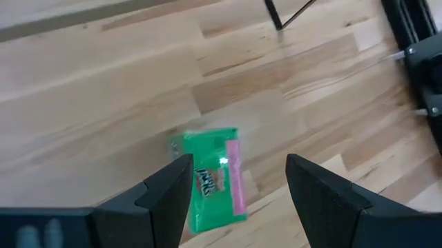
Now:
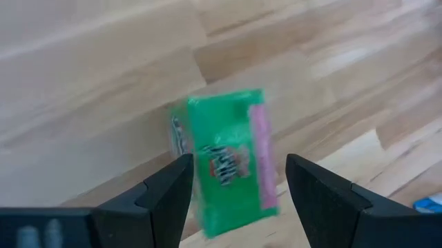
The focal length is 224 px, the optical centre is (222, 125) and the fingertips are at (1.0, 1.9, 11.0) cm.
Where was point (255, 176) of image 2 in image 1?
[229, 190]
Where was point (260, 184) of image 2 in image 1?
[233, 197]
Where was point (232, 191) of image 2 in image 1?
[212, 200]
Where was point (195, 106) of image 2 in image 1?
[188, 139]
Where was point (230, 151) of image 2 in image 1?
[210, 172]
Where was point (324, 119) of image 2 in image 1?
[296, 146]
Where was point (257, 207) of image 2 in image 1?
[231, 213]
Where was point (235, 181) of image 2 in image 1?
[214, 193]
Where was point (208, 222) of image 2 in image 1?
[193, 222]
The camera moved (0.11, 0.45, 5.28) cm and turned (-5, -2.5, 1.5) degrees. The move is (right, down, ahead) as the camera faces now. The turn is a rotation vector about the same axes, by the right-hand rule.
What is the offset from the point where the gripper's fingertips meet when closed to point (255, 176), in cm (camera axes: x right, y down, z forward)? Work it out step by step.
Same point in image 1: (229, 190)
Lens distortion: small, but the point shifts too little to triangulate reliably
Depth ~ 11.0 cm
Right of the camera = (x - centre x) * depth / focal length = (255 - 222) * 11.0 / 224 = 1.6 cm
Down from the camera = (y - centre y) * depth / focal length = (176 - 125) * 11.0 / 224 = 2.5 cm
Offset = (right, down, depth) - fingertips = (1.6, 2.5, 11.0) - (1.0, 1.9, 11.0) = (0.6, 0.6, 0.0) cm
Between the fingers? yes
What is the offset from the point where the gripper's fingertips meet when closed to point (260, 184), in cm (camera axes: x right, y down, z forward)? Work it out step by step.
Same point in image 1: (233, 197)
Lens distortion: small, but the point shifts too little to triangulate reliably
Depth ~ 11.1 cm
Right of the camera = (x - centre x) * depth / focal length = (260 - 222) * 11.1 / 224 = 1.9 cm
Down from the camera = (y - centre y) * depth / focal length = (184 - 125) * 11.1 / 224 = 2.9 cm
Offset = (right, down, depth) - fingertips = (1.9, 2.9, 11.1) - (1.0, 1.9, 11.0) = (0.9, 1.0, 0.1) cm
Between the fingers? maybe
